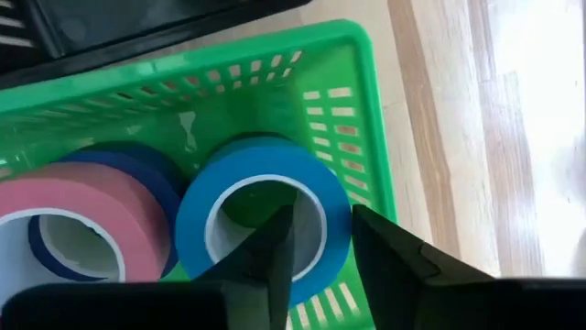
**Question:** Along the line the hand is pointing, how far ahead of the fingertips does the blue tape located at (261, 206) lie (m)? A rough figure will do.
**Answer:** Approximately 0.04 m.

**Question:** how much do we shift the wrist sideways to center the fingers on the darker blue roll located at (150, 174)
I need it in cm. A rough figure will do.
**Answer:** Left by 7 cm.

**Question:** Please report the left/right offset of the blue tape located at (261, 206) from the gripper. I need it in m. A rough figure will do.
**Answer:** Left by 0.03 m.

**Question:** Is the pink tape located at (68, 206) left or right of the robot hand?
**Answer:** Left.

